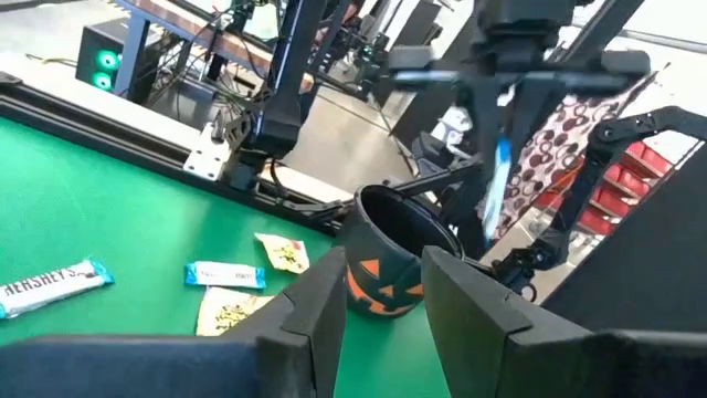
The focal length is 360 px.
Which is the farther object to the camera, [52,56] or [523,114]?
[52,56]

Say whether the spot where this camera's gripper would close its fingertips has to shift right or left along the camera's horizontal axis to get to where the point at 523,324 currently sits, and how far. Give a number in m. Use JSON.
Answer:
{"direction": "right", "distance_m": 0.019}

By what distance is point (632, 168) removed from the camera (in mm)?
3870

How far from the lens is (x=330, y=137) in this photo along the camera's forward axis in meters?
3.476

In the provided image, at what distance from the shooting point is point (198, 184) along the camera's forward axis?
542mm

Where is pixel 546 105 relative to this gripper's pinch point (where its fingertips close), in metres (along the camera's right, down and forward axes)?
(0.132, -0.091, 0.155)

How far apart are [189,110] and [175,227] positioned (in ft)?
6.858

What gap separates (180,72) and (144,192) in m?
2.250

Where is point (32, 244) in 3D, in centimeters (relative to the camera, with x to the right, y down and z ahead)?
(-31.6, 4.2, 34.6)

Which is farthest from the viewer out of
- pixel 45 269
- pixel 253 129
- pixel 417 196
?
pixel 417 196

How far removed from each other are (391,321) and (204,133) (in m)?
0.458

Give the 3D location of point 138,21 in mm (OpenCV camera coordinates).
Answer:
(-864, -717, 1408)

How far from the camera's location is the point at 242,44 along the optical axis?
146.3 cm

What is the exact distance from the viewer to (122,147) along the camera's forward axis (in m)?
0.505

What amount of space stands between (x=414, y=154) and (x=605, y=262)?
1.479 metres

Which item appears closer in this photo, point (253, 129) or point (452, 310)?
point (452, 310)

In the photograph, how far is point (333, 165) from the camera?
3011 mm

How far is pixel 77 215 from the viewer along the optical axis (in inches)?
15.66

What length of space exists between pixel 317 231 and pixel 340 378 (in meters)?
0.263

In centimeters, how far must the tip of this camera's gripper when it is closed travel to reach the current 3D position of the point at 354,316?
40.6

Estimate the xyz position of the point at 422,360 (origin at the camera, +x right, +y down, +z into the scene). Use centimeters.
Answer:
(9.2, 21.8, 49.0)

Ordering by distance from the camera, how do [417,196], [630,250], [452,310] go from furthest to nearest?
[630,250], [417,196], [452,310]

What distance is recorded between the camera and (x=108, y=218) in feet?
1.365

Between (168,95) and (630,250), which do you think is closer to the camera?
(630,250)

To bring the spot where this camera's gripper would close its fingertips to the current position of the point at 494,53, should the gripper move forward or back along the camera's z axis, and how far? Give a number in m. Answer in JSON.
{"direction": "forward", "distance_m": 0.153}

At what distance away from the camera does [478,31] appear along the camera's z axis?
10.59 inches

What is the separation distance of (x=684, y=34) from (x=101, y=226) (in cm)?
390.1
